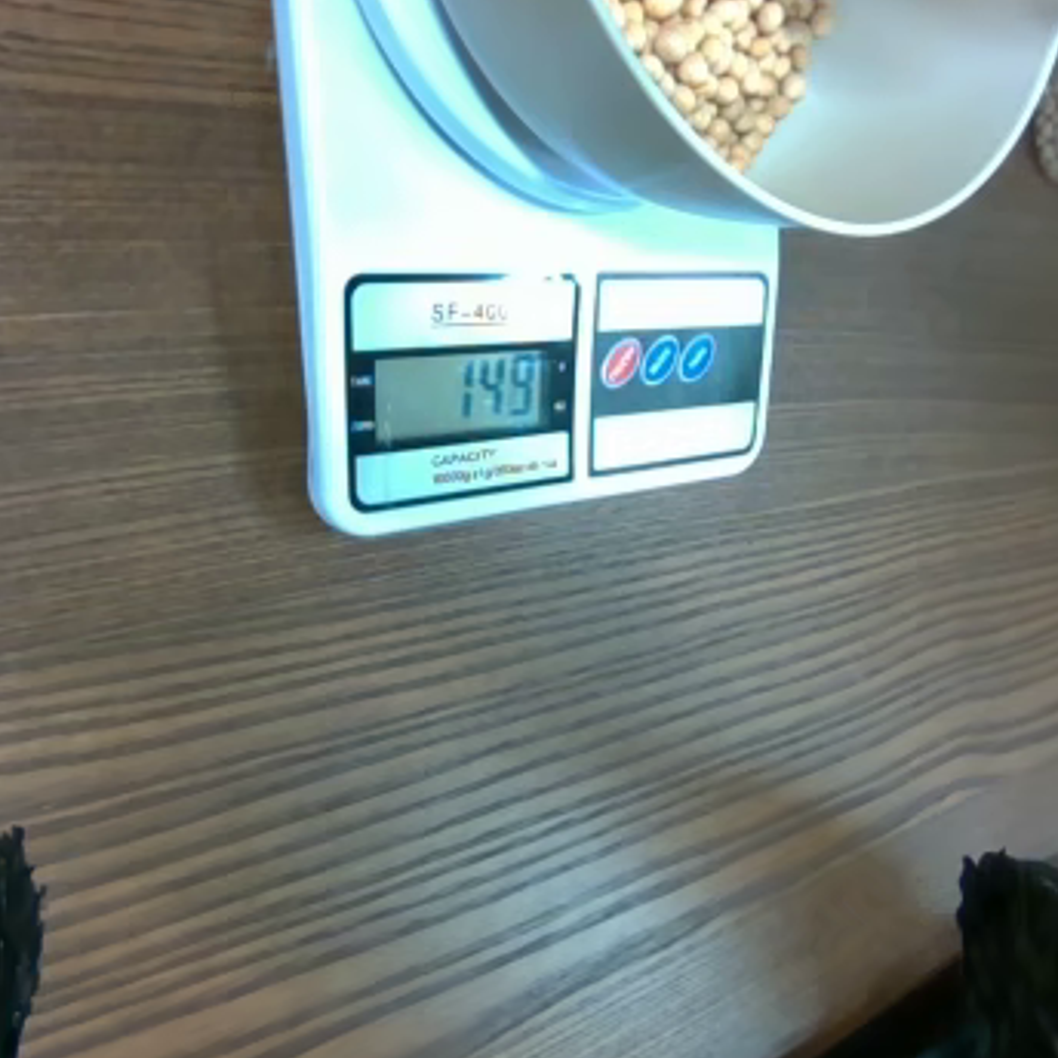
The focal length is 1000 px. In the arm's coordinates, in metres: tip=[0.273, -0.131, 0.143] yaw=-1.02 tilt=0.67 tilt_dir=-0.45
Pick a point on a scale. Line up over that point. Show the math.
Scale: pixel (524, 382)
Going straight down, the gripper lands at: (131, 628)
Error right in the picture ~ 0.095 m
Error up in the picture ~ 0.057 m
Picture right, in the arm's axes = (cos(yaw), sin(yaw)) = (cos(-1.02), sin(-1.02)) = (0.523, -0.852)
Picture up, in the arm's axes = (-sin(yaw), cos(yaw)) = (0.852, 0.523)
Move = error right * picture right + error up * picture up = 0.095 * (0.523, -0.852) + 0.057 * (0.852, 0.523) = (0.098, -0.051) m
New position = tip + move = (0.273, -0.131) + (0.098, -0.051) = (0.371, -0.182) m
Length of the move = sqrt(0.098**2 + (-0.051)**2) = 0.110 m
Lined up already (within 0.02 m)? 0.110 >= 0.02, so no
